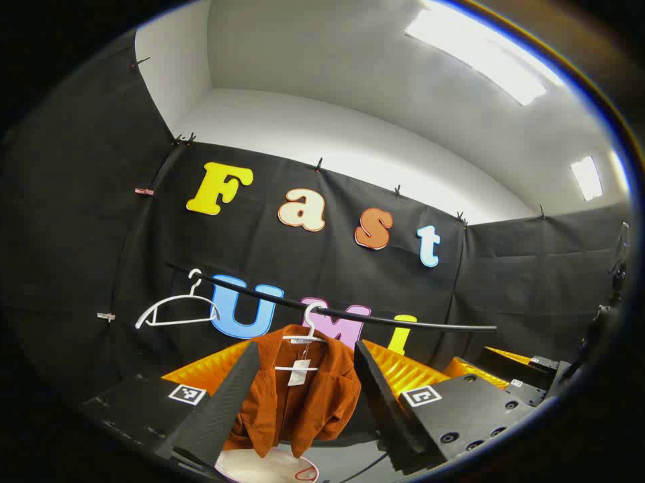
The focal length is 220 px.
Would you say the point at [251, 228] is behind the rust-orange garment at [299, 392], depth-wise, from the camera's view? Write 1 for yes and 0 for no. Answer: 1
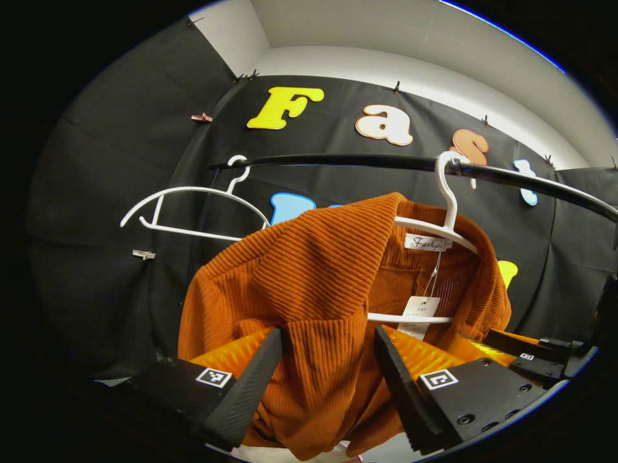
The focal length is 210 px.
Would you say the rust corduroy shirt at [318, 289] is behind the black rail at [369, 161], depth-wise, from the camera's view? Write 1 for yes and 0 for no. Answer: 0
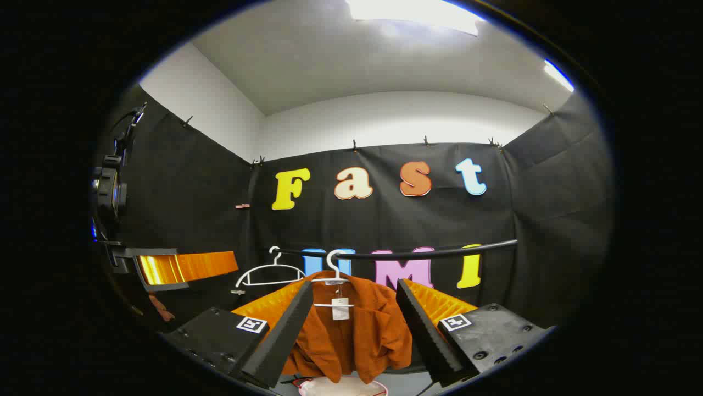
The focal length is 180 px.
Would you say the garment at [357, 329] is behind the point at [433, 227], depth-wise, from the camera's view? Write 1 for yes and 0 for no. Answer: 0
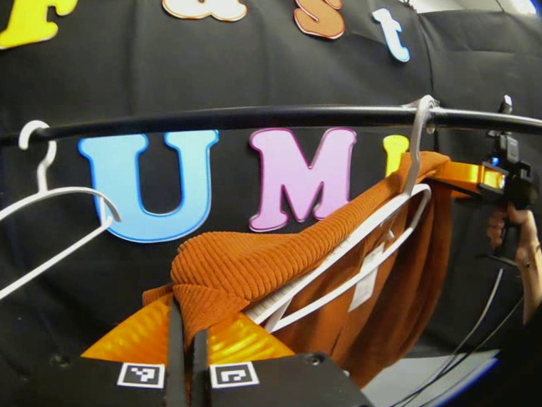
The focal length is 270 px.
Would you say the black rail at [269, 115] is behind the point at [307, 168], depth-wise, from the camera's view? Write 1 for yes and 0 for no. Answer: 0
